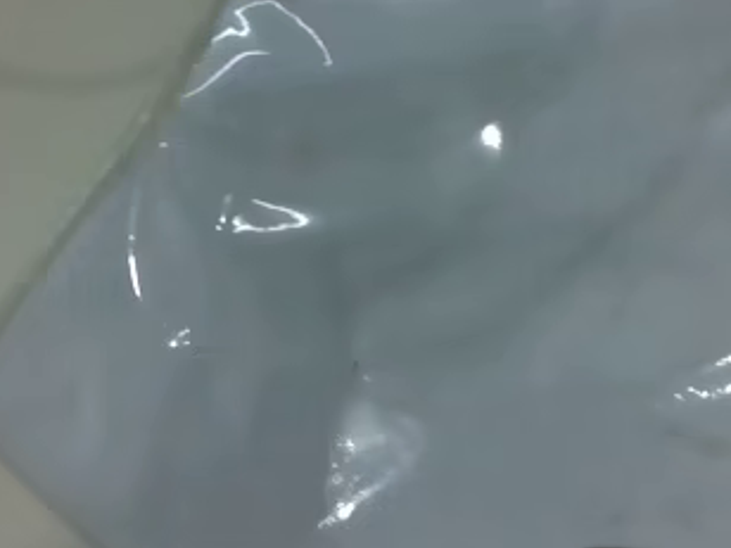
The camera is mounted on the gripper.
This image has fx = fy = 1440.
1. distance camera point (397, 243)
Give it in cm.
roughly 37.2cm
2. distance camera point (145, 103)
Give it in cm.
roughly 42.2cm
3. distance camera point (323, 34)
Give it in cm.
roughly 39.9cm
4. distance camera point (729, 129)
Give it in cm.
roughly 34.7cm
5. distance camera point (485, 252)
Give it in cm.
roughly 36.1cm
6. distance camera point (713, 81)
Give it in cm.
roughly 35.3cm
